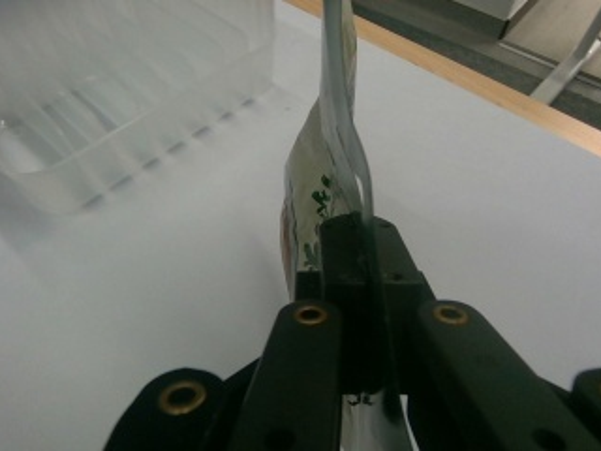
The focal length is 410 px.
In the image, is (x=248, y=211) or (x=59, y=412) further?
(x=248, y=211)

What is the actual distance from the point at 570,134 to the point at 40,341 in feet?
1.458

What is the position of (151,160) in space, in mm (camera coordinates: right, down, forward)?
(-113, -49, 314)

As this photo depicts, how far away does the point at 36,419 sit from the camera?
0.730 feet

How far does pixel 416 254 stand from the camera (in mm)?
273

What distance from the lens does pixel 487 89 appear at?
401 millimetres

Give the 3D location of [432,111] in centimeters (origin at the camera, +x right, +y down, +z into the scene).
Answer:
(11.7, -10.0, 35.4)

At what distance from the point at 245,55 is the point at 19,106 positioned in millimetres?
193

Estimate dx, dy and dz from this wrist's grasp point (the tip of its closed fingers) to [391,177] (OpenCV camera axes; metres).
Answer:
(0.056, -0.043, 0.200)

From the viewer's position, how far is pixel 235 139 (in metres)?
0.336

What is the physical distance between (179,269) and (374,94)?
0.229 metres

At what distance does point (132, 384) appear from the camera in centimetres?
23.0

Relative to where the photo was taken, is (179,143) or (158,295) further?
(179,143)

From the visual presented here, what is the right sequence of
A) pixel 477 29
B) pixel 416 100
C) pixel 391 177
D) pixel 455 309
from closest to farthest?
pixel 455 309 < pixel 391 177 < pixel 416 100 < pixel 477 29

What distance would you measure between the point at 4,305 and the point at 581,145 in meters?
0.462

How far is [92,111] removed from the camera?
35.3cm

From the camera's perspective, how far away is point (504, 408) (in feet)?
0.165

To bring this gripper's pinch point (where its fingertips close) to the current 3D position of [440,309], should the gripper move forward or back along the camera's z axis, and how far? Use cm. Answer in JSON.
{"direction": "back", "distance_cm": 3.9}

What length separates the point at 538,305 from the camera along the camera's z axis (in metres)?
0.250

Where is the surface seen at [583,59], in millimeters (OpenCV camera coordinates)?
(1002, -590, 1392)

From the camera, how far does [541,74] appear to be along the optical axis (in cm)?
144.6

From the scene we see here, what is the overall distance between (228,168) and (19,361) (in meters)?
0.180

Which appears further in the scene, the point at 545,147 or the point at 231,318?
the point at 545,147

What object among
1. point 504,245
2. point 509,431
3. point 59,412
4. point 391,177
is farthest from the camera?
point 391,177

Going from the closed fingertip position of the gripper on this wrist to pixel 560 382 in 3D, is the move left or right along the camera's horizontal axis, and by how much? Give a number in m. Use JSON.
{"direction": "right", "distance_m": 0.134}

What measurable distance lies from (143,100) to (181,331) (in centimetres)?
21.6

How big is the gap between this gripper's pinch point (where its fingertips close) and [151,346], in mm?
177
